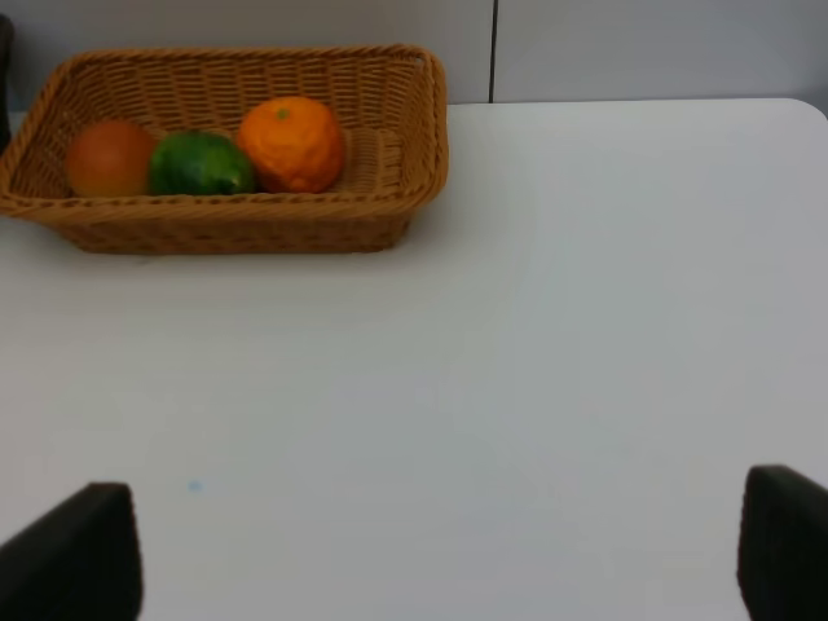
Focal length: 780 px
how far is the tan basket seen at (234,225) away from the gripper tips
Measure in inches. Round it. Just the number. 17
